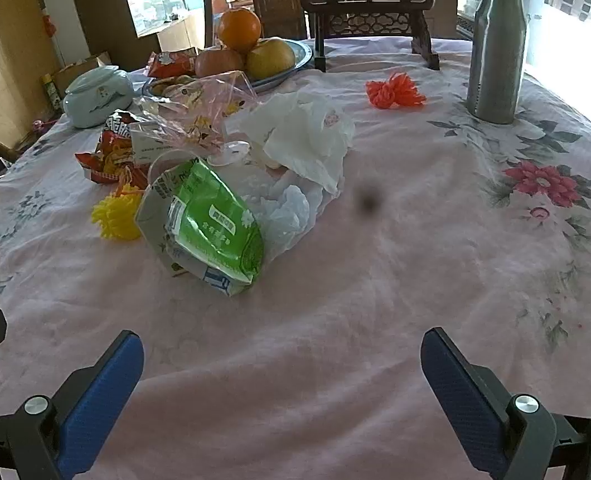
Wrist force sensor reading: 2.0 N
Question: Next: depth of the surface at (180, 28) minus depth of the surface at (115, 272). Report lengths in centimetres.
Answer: That's about 199.7 cm.

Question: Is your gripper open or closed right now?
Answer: Your gripper is open, with its two fingers wide apart.

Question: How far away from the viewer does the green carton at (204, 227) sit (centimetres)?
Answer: Looks like 20.2 cm.

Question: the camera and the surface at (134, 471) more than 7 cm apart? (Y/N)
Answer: Y

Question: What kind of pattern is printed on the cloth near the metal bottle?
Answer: Flowers with leaves

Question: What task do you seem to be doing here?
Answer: You may be clearing empty wrappers and plastic bags off the table.

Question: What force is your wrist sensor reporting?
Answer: 2.0 N

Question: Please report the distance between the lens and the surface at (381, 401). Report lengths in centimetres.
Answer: Somewhere near 16.6 cm.

